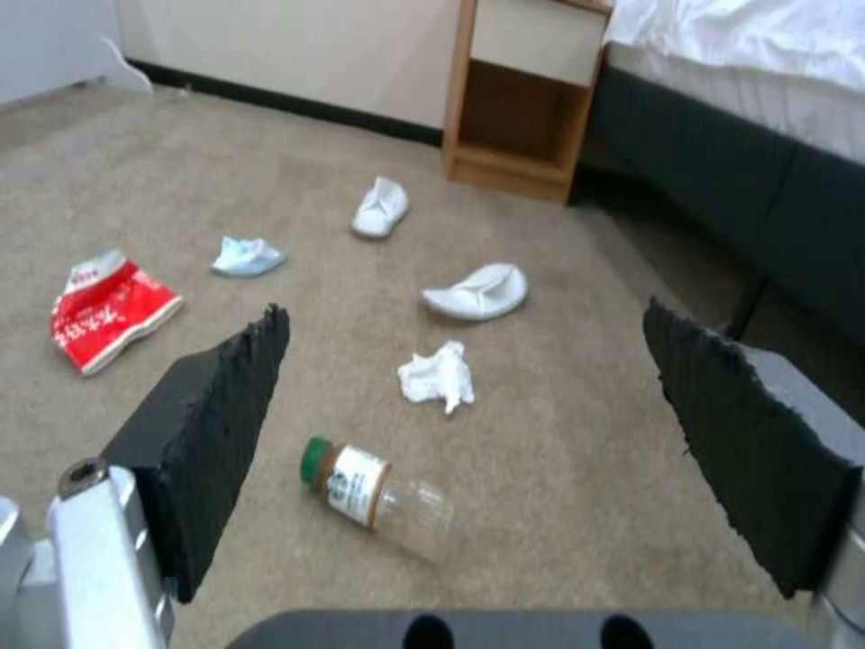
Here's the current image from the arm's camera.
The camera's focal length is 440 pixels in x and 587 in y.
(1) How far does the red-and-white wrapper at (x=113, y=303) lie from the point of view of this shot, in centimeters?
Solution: Approx. 60.3 cm
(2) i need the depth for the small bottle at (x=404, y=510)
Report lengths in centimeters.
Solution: Approx. 44.5 cm
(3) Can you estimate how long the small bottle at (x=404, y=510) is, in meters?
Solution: Approx. 0.165 m
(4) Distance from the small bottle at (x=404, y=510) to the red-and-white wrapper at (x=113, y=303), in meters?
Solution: Approx. 0.470 m
